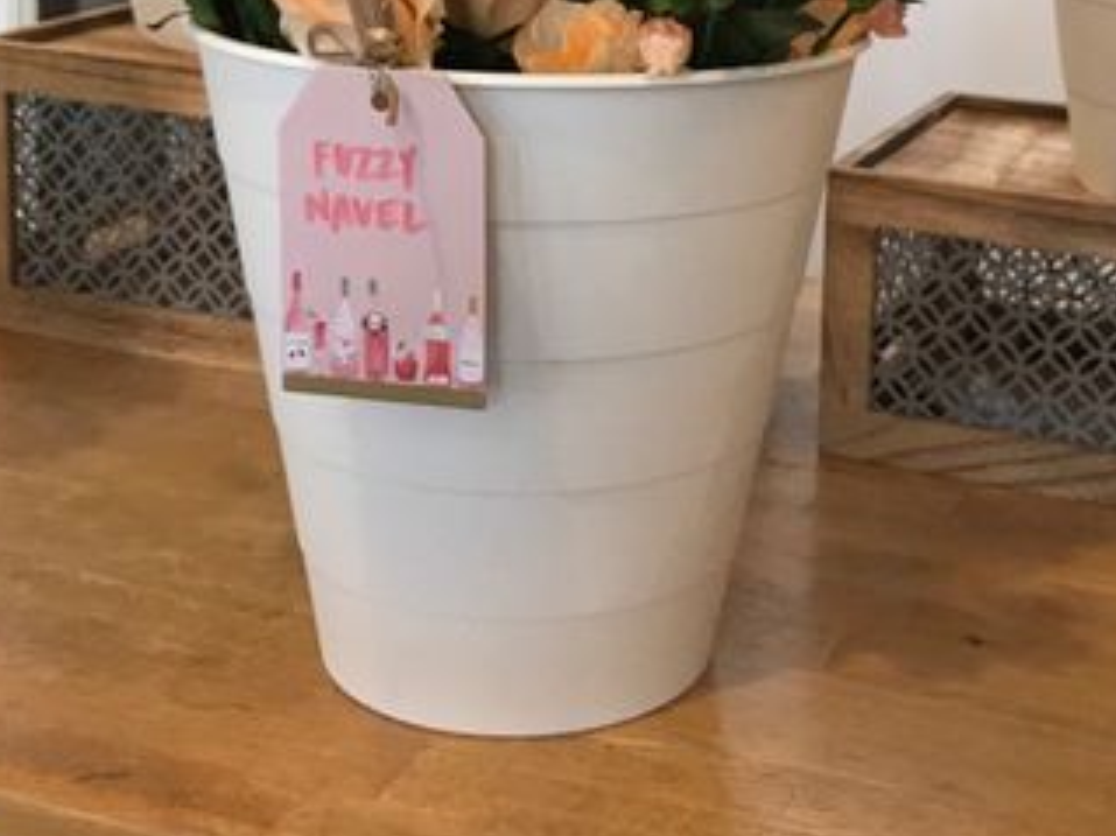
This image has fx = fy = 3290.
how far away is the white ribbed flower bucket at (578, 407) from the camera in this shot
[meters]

1.18 m.

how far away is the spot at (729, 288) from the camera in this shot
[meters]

1.19 m.

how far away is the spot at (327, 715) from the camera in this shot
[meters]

1.24 m.

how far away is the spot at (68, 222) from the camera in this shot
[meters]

1.69 m.

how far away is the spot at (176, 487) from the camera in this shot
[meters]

1.47 m.

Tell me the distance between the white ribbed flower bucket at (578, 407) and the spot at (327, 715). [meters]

0.17 m.

